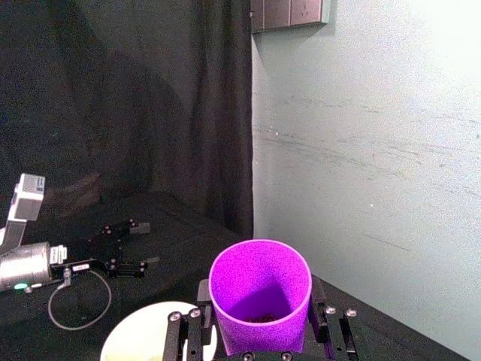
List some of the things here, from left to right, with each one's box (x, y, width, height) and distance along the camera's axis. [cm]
- black curtain: [0, 0, 253, 238]; 76.6 cm
- white plate: [100, 302, 117, 59]; 39.2 cm

